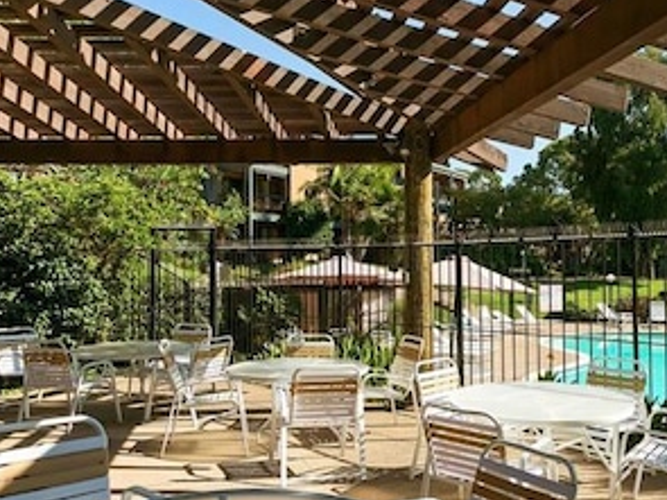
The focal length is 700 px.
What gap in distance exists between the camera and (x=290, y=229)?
27533 mm

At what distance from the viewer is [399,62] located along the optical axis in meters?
5.62

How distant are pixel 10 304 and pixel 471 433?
353 inches

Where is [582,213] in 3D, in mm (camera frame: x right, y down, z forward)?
(11508, -1674, 31100)

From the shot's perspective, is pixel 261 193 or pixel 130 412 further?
pixel 261 193

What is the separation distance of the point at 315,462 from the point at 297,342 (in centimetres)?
182

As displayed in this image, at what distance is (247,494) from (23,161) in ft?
26.6

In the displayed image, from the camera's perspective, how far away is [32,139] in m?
9.40

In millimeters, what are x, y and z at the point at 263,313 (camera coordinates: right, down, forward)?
(-1121, 1098, 12426)

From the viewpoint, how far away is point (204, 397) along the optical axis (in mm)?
7559

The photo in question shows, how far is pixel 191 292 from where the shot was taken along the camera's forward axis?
10920 millimetres

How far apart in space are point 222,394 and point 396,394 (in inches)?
105

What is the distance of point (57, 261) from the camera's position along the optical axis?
10.7m

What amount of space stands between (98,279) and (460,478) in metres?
8.96

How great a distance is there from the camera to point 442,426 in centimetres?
328

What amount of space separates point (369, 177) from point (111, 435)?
796 inches

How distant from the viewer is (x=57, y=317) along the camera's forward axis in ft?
35.4

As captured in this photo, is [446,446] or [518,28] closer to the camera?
[446,446]

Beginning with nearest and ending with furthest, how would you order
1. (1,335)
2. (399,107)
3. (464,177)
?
1. (399,107)
2. (1,335)
3. (464,177)

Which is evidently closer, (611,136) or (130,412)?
(130,412)

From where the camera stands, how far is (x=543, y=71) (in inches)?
181

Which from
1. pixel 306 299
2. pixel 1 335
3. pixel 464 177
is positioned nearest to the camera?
pixel 1 335

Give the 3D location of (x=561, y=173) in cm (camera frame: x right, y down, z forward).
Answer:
(1136, -381, 3360)
